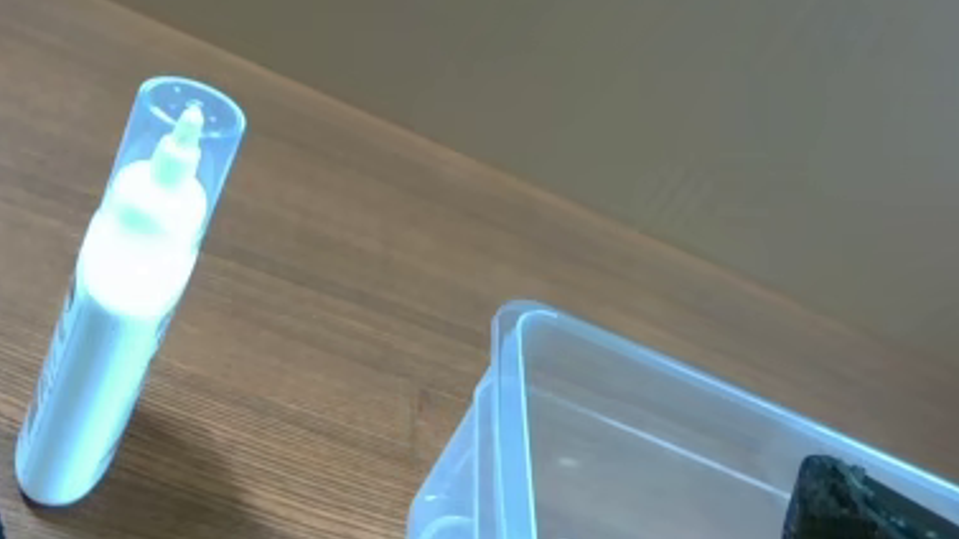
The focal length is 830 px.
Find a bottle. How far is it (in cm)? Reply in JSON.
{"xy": [181, 138], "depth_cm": 22.1}
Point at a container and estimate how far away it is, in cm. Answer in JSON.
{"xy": [606, 491], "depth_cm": 31.3}
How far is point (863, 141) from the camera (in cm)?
60.6
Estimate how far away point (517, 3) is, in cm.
56.6
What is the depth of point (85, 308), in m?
0.217
